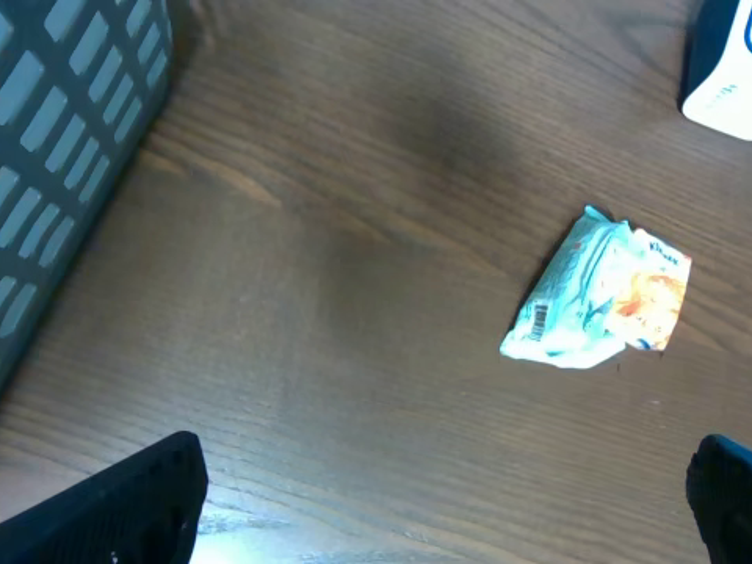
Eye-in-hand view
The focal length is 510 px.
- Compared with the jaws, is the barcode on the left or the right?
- Right, as far as I can tell.
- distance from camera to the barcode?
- About 336mm from the camera.
